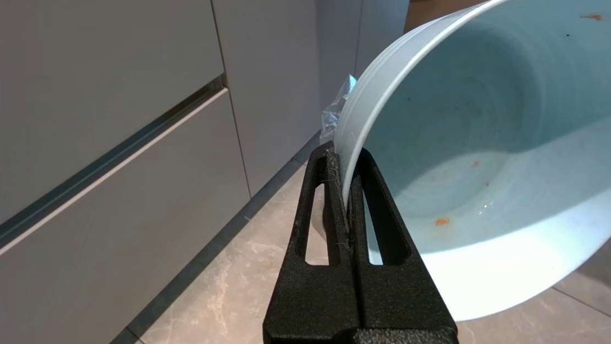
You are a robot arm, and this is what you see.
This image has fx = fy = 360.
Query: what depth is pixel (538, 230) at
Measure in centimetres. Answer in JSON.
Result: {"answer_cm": 19.8}
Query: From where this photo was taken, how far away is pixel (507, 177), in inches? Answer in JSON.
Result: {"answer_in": 8.3}
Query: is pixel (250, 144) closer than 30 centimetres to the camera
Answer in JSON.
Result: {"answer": false}
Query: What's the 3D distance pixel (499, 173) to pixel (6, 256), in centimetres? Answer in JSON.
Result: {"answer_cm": 50.4}
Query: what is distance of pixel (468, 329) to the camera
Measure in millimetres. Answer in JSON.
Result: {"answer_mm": 731}
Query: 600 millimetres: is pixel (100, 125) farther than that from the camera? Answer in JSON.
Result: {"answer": false}
